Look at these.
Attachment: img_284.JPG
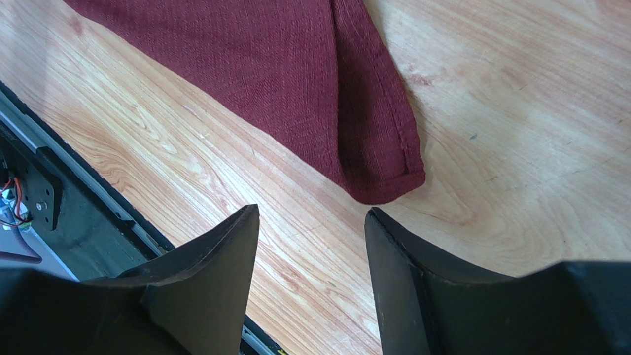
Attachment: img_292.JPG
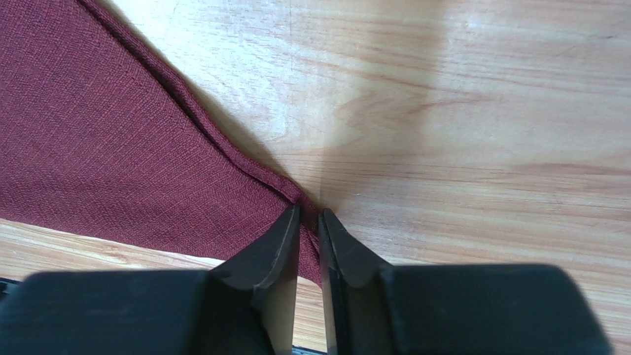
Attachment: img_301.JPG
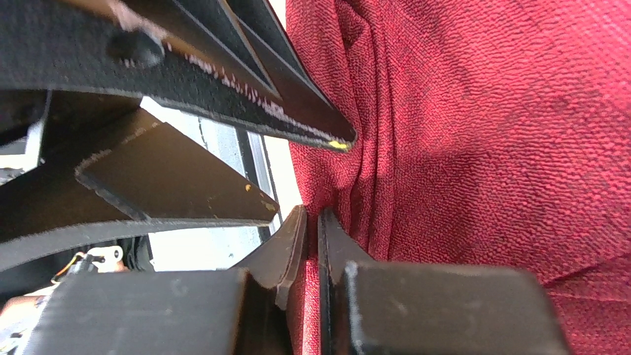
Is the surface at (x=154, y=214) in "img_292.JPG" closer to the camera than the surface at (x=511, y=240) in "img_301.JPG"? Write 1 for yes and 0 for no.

0

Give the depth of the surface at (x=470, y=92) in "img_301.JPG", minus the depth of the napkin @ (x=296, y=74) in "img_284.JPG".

-0.07 metres

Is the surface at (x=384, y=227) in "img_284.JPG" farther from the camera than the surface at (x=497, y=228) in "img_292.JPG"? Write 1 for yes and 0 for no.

0

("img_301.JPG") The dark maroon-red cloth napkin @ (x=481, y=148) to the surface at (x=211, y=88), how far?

about 0.08 metres

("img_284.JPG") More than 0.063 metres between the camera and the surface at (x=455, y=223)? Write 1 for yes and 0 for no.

1

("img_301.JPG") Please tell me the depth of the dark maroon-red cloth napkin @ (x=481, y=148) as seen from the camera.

about 0.10 metres

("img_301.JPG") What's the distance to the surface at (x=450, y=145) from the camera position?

about 0.11 metres

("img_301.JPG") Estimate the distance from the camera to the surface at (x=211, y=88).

about 0.08 metres

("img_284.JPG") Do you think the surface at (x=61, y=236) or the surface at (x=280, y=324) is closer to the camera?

the surface at (x=280, y=324)

